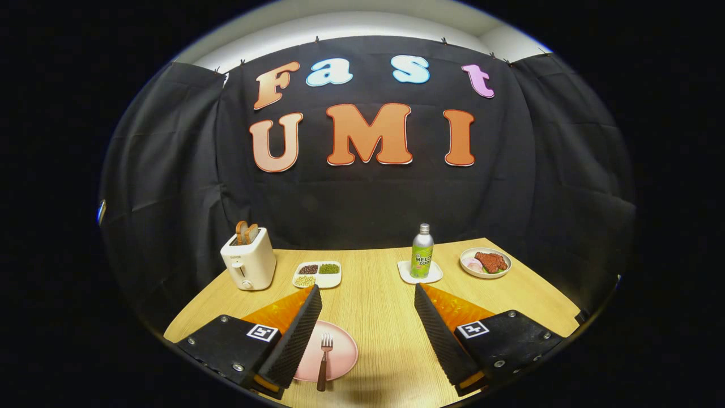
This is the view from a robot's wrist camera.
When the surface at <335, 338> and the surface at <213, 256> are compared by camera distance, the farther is the surface at <213, 256>.
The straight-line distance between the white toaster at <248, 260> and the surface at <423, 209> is 75 cm.
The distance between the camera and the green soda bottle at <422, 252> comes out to 50 cm.
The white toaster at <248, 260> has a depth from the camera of 43 cm.
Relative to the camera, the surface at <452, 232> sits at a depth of 86 cm.
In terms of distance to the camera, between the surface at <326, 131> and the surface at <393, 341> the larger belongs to the surface at <326, 131>.
